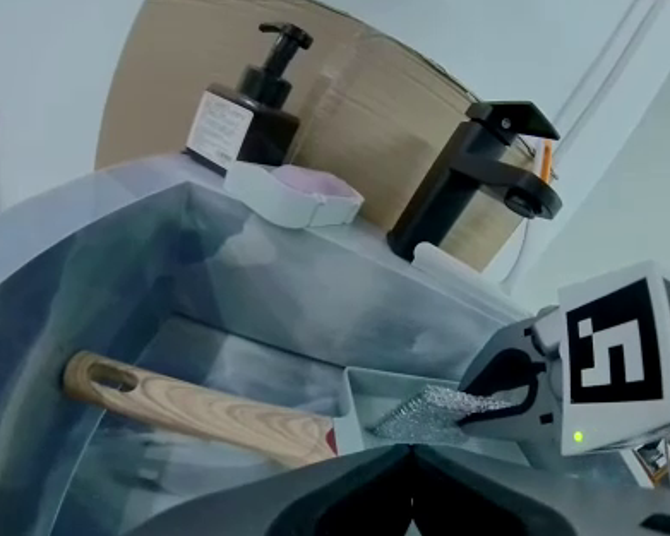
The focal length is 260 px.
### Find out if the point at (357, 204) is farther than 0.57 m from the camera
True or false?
false

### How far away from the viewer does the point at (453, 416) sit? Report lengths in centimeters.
17.9 cm

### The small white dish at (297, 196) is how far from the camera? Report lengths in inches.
7.4 in

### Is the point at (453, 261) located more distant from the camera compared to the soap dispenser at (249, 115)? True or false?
true

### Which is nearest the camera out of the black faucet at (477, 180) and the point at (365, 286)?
the black faucet at (477, 180)

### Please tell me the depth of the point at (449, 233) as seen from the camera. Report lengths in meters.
0.339 m

